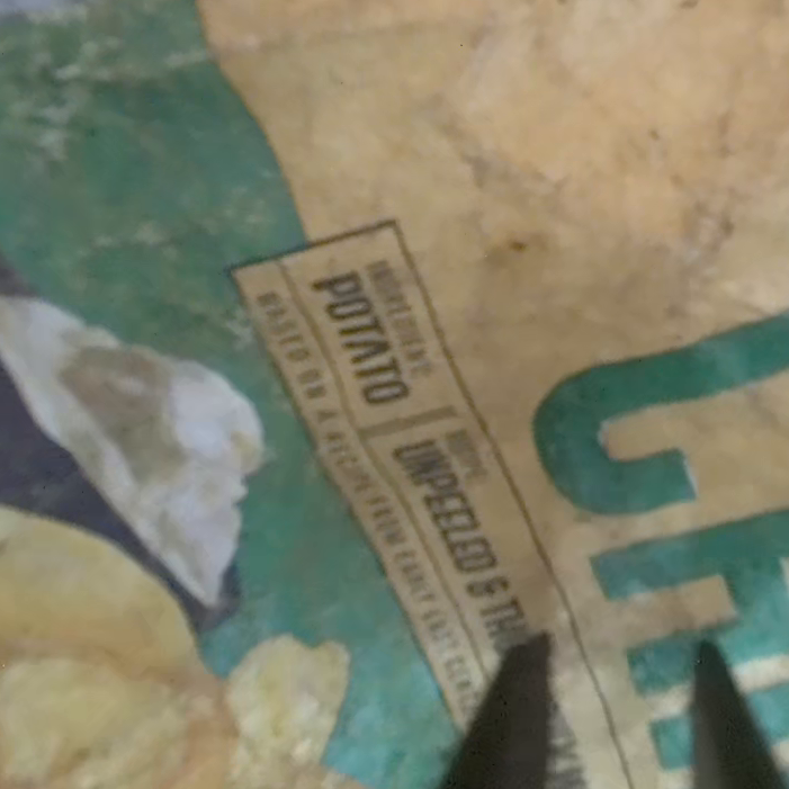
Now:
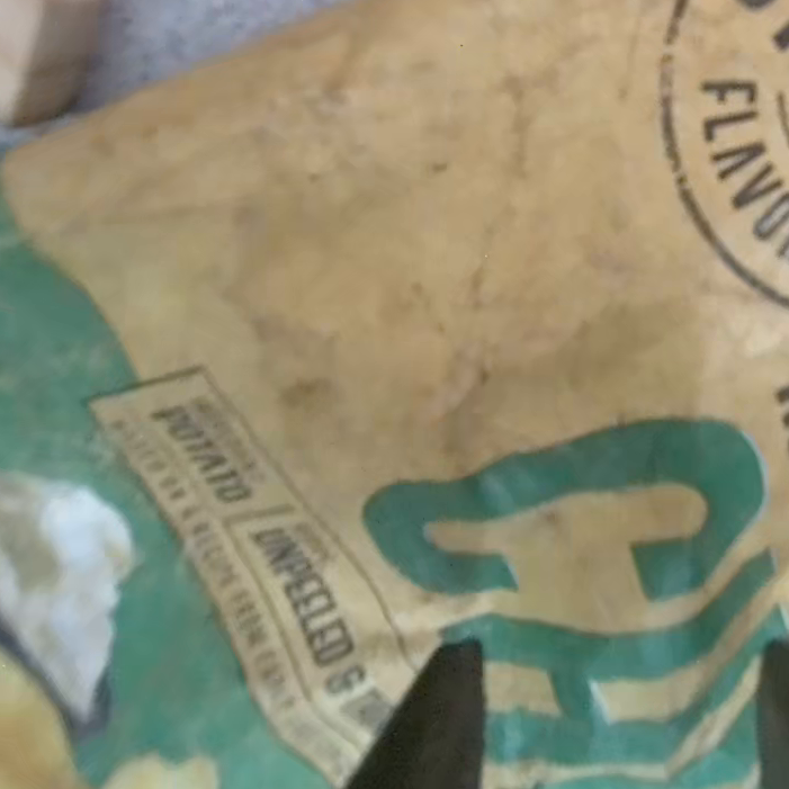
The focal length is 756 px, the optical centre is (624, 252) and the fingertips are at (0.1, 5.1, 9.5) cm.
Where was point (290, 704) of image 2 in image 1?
[430, 598]
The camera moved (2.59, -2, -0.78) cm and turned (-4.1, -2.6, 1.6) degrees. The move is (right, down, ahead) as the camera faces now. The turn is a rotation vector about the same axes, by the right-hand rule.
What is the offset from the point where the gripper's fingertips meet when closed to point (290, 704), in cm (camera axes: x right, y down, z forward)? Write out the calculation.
In image 1: (430, 598)
Lens distortion: small
With the camera's turn undone = (430, 598) rotated by (4.1, 2.6, -1.6) degrees = (480, 536)
Shift in x = 480 − 290 = 190 px
Pixels from centre = 480 − 624 = -144 px
Depth = (focal length × move right − pixels from centre × move ahead) / shift = (756 × 2.59 − (-144) × (-0.78)) / 190 = (1958.04 − 112.32) / 190 = 1845.72 / 190 = 9.7 cm
Right of the camera ≈ -4.3 cm
Down from the camera ≈ 5.4 cm
Offset = (right, down, depth) − fingertips = (-4.3, 5.4, 9.7) − (0.1, 5.1, 9.5) = (-4.4, 0.3, 0.2) cm
Would closing now pinch that exact spot? maybe
